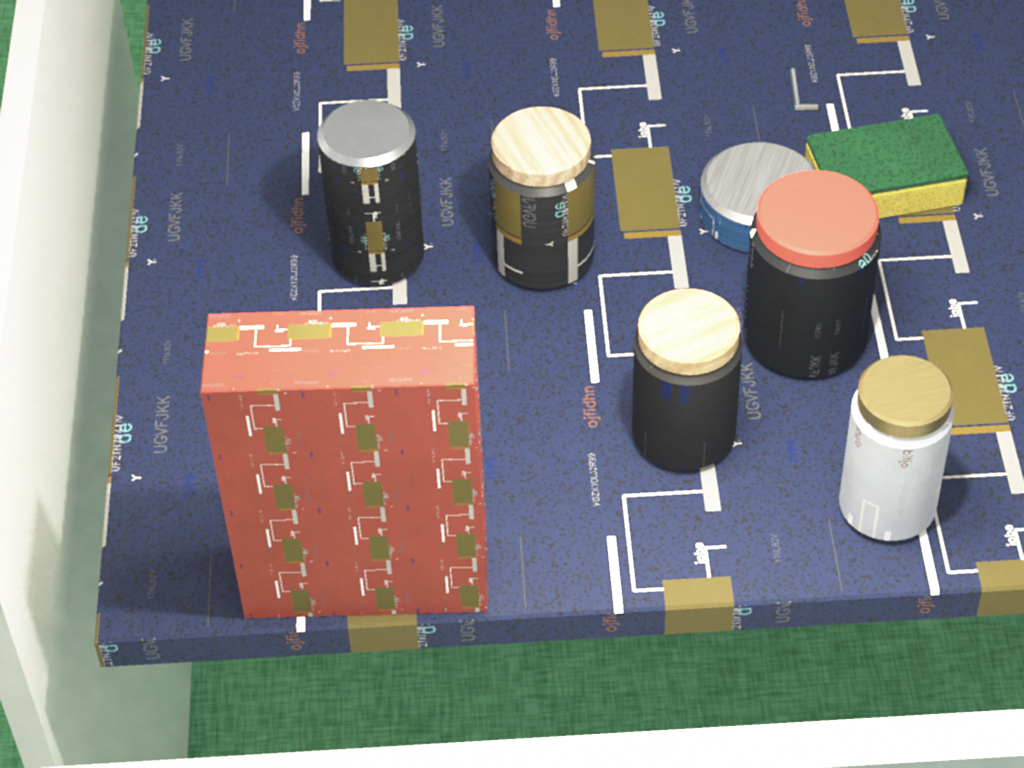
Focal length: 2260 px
What's the camera depth reading for the jar located at column 811, row 273? Roughly is fine. Answer in a sentence.
Answer:
Measured from the camera, the jar located at column 811, row 273 is 1.4m away.
Can you tell how far the box located at column 349, row 459 is from the camera? Roughly is fine. Answer in a sentence.
Answer:
The distance between the lens and the box located at column 349, row 459 is 1.3m.
Find the distance between the sponge located at column 896, row 163 and the camera. Roughly is fine. Answer in a sentence.
Answer:
The sponge located at column 896, row 163 lies at roughly 1.6m from the camera.
How far back from the lens is the point at column 737, row 227? Roughly is fine. Answer in a sentence.
Answer:
The point at column 737, row 227 appears at a camera distance of 1.6m.
What depth would a depth sensor at the camera report for the point at column 371, row 388? Roughly is fine. Answer in a sentence.
Answer:
The point at column 371, row 388 sits 1.2m from the camera.
how far away is the point at column 765, row 278 from the camera in this shot
Roughly is fine. Answer in a sentence.
Answer:
The point at column 765, row 278 lies at roughly 1.5m from the camera.
